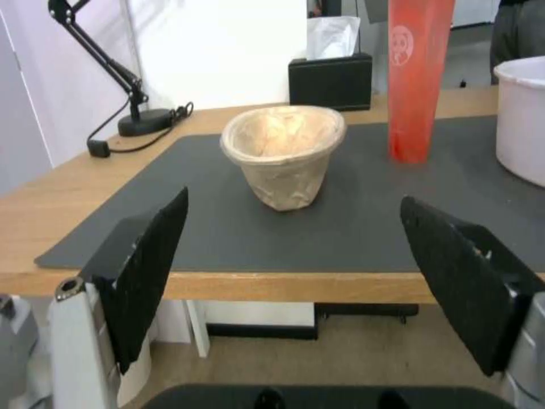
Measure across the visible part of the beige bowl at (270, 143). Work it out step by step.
Physical size ≈ 13.9 cm
Edge pixels: (227, 124), (326, 169)
Size in the image = √((326 − 227)² + (169 − 124)²) = 109 px
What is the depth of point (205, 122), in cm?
72.9
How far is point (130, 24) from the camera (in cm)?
82.5
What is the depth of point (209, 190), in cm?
39.2
